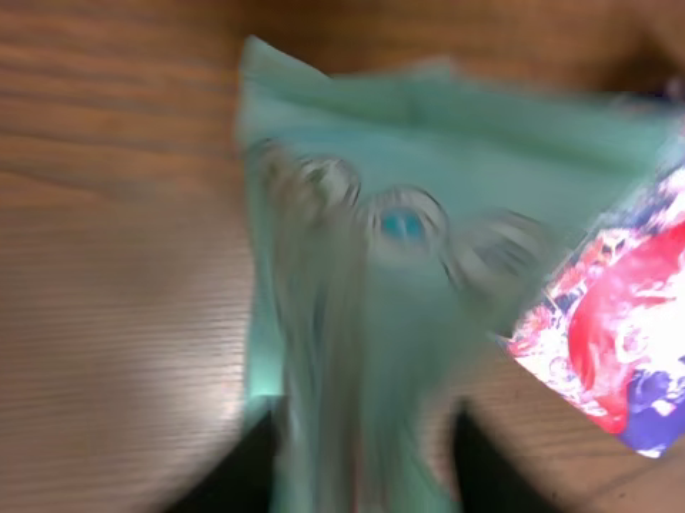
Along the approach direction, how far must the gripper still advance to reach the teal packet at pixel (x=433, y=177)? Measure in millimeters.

About 117 millimeters

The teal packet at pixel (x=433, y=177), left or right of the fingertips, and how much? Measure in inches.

1.2 inches right

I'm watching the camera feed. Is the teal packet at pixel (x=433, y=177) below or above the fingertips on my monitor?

Above

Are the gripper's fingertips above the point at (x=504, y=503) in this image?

Yes

